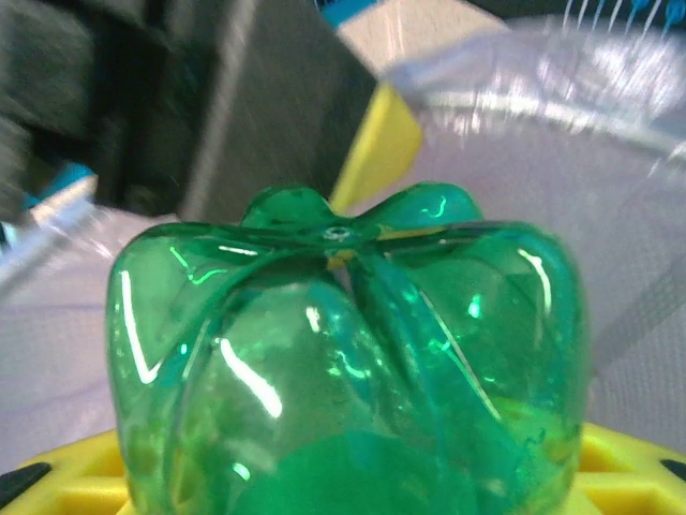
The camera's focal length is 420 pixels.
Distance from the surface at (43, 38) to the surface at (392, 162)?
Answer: That's roughly 0.080 m.
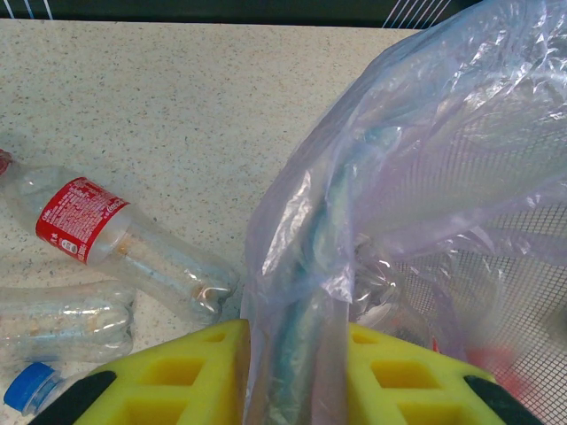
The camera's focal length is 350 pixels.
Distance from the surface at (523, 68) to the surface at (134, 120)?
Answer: That's roughly 0.364 m.
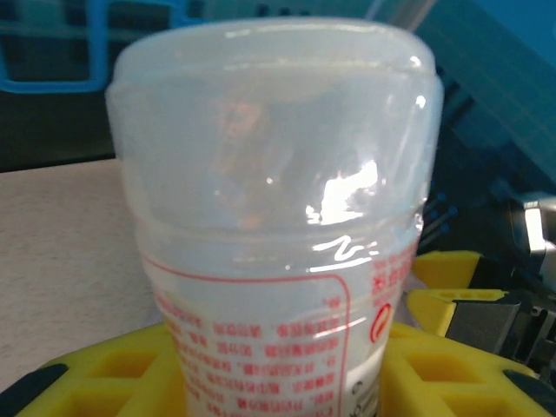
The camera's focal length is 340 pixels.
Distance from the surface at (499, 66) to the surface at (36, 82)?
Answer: That's roughly 0.710 m.
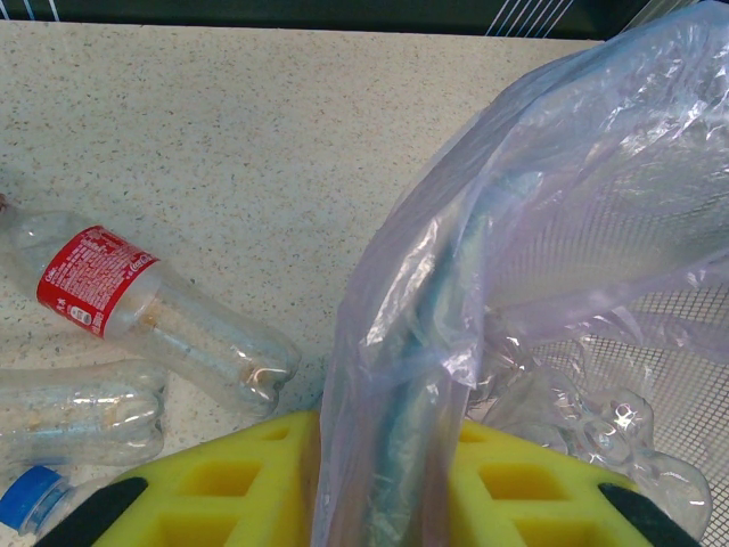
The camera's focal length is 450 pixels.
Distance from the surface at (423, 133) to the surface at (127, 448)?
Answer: That's roughly 0.398 m.
